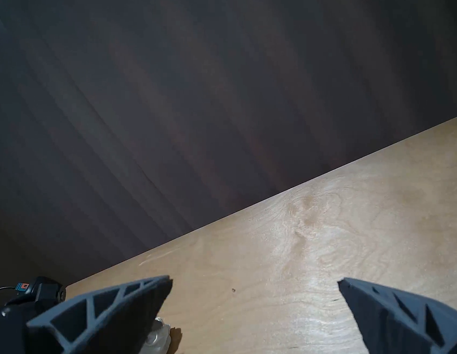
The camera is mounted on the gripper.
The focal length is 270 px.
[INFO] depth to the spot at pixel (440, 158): 257 mm
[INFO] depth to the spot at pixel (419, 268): 174 mm
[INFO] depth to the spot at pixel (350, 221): 268 mm
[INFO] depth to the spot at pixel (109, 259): 1609 mm
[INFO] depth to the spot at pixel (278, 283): 258 mm
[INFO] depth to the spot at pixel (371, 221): 248 mm
